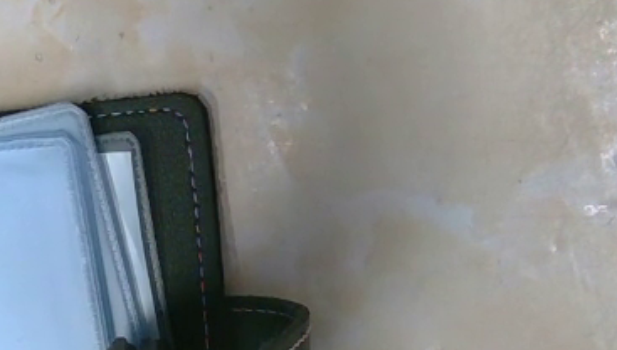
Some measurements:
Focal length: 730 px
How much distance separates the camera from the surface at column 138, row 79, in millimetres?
142
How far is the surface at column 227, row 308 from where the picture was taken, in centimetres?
14.2
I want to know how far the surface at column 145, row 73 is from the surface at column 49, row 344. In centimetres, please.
5.9
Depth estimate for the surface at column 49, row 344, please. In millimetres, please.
143
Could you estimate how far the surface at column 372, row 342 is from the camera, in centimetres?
14.4
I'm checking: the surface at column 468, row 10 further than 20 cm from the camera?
No.
